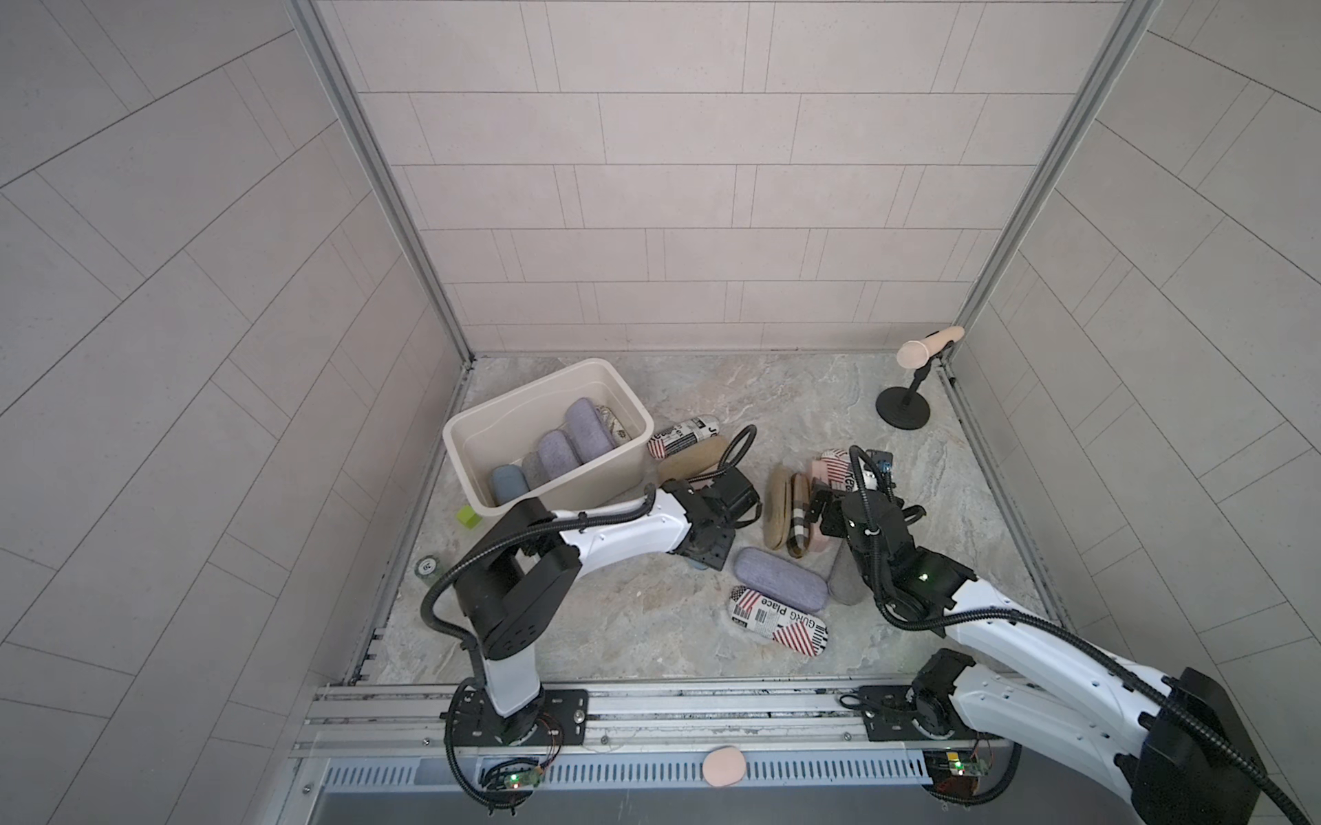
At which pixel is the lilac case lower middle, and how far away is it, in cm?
(559, 456), 94.4 cm
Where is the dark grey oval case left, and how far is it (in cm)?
(534, 471), 97.5 cm
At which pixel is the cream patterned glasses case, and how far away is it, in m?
(616, 432), 0.991 m
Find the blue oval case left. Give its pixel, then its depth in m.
(508, 480), 0.961 m
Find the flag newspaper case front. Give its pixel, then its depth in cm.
(800, 632), 79.2 cm
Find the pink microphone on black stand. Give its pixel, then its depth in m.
(907, 409), 1.102 m
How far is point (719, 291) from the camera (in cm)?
113.8
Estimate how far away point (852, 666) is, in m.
0.792
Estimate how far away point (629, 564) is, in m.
0.892
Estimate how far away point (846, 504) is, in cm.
63.5
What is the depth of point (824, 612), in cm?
84.2
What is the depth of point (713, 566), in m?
0.778
